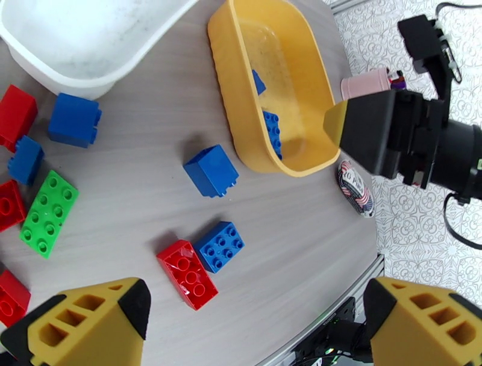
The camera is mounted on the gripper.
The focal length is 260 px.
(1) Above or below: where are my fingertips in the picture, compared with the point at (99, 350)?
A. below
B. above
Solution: B. above
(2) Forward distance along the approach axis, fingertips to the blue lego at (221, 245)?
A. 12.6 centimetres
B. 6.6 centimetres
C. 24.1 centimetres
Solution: A. 12.6 centimetres
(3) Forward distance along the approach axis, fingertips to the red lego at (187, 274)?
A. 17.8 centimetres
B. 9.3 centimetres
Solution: B. 9.3 centimetres
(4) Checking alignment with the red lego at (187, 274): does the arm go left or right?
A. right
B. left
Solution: B. left
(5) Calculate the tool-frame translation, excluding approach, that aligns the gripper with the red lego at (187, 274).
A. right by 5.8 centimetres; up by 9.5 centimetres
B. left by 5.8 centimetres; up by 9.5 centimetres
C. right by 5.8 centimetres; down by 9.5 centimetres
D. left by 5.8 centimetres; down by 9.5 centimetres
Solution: D. left by 5.8 centimetres; down by 9.5 centimetres
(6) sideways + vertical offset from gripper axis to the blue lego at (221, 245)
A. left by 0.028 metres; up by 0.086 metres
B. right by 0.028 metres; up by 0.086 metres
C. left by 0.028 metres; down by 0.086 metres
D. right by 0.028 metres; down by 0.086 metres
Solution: C. left by 0.028 metres; down by 0.086 metres
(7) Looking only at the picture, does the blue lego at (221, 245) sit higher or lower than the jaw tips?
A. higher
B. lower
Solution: A. higher
